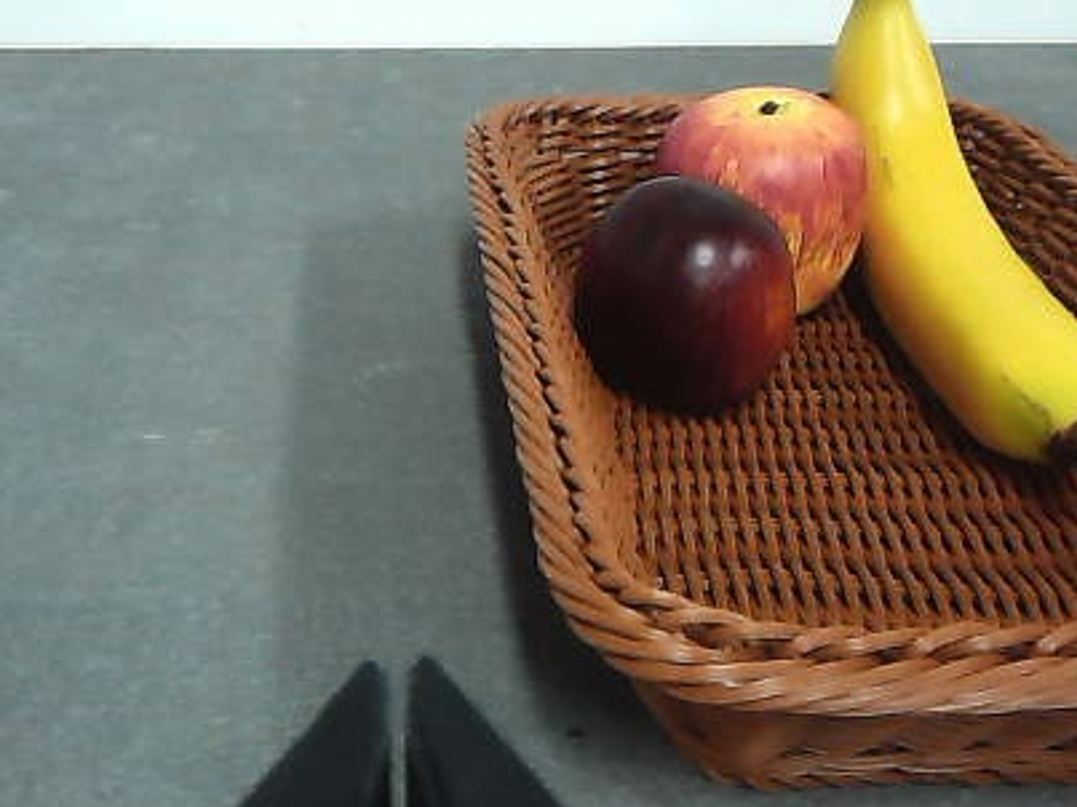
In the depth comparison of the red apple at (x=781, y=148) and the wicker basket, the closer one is the wicker basket.
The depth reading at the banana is 13 inches.
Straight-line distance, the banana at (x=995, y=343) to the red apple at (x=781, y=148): 3 inches.
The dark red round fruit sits 13 inches from the camera.
